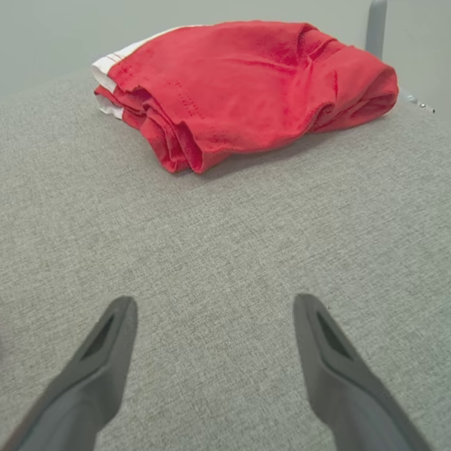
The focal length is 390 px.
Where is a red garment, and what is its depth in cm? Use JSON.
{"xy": [227, 87], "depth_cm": 23.6}
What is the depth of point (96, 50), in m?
0.684
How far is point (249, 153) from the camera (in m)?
0.246
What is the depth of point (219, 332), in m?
0.170
